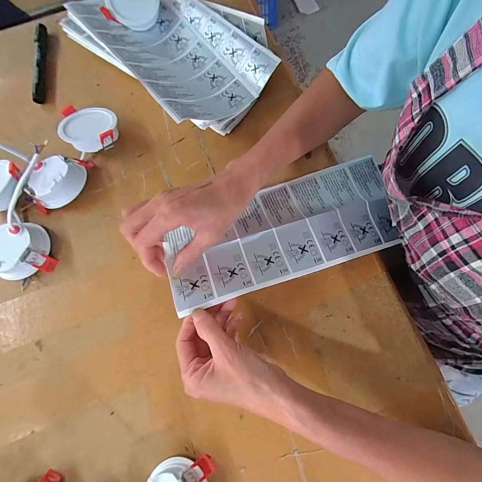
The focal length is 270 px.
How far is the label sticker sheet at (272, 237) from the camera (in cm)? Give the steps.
Opposite edges: (170, 277), (387, 204)
Real size across the line of sight ≈ 27.5 cm
Size in the image = √((387 − 170)² + (277 − 204)²) = 229 px
Depth = focal length × real size / size in the image = 270 × 27.5 / 229 = 32.4 cm
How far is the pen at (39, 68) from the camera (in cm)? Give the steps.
Opposite edges: (41, 23), (38, 104)
Real size across the line of sight ≈ 12.4 cm
Size in the image = √((41 − 38)² + (104 − 23)²) = 81 px
Depth = focal length × real size / size in the image = 270 × 12.4 / 81 = 41.3 cm
